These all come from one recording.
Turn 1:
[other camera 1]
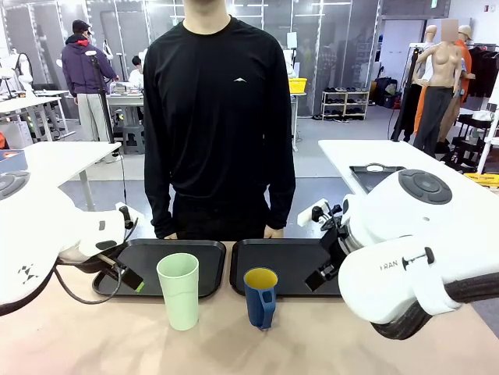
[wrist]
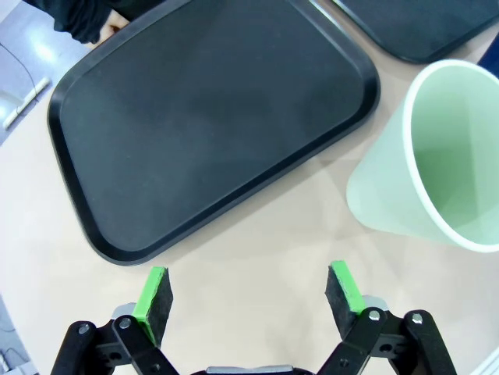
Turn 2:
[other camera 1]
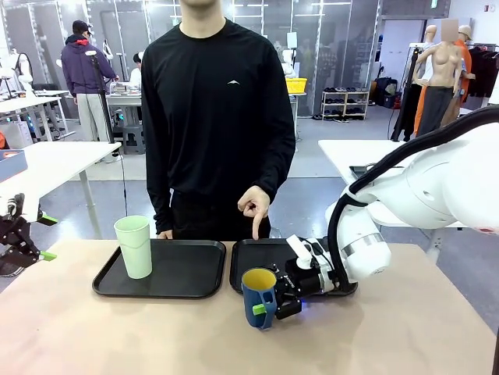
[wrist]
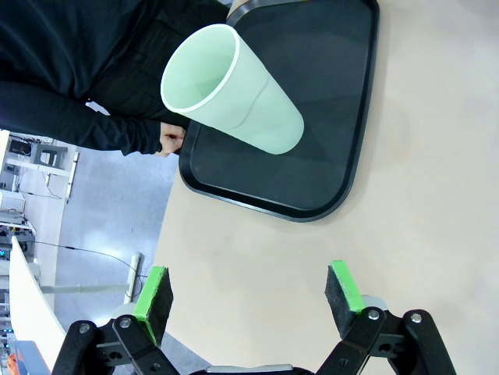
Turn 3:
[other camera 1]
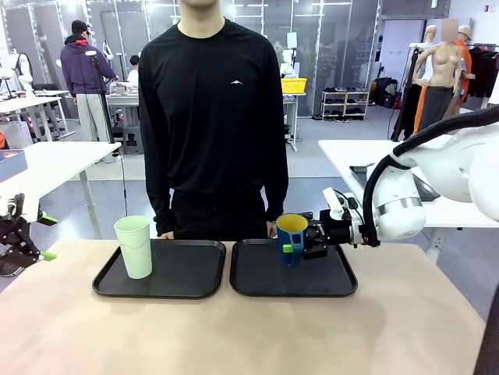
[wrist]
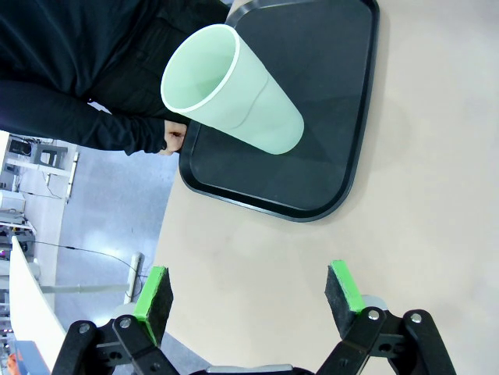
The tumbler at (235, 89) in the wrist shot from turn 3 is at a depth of 8.4 in.
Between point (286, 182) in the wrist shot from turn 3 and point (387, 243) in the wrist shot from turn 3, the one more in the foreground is point (387, 243) in the wrist shot from turn 3.
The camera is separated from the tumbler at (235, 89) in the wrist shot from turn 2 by 8.4 in.
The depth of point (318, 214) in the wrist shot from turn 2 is 11.5 in.
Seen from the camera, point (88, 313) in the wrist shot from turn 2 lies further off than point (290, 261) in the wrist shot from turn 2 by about 68.7 in.
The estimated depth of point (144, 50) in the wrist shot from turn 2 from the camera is 17.7 in.
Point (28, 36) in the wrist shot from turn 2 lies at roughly 12.3 in from the camera.
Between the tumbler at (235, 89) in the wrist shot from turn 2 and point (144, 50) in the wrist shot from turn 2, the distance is 13.8 in.
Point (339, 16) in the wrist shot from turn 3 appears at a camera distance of 12.9 in.
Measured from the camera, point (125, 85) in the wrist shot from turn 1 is 11.3 in away.
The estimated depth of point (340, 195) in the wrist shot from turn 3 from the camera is 11.3 in.
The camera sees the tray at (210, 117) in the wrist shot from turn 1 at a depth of 10.6 in.
